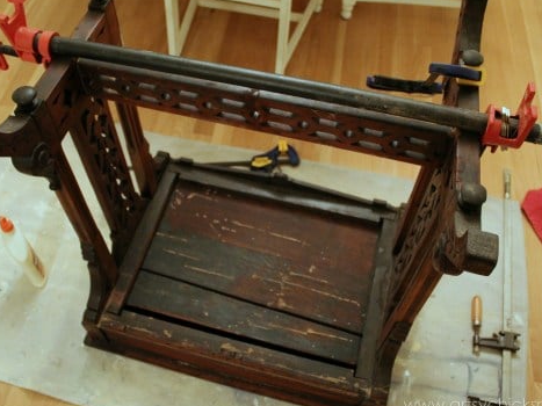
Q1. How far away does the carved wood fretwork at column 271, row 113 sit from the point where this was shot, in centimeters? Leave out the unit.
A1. 105.7

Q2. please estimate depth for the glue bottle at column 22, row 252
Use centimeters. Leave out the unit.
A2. 135.2

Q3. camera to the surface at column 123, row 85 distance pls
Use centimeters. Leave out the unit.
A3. 108.4

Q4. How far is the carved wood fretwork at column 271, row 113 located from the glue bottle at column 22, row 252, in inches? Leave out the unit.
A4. 24.1

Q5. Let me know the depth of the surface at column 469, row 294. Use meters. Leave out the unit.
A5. 1.435

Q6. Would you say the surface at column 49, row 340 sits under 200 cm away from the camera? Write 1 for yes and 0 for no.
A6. 1

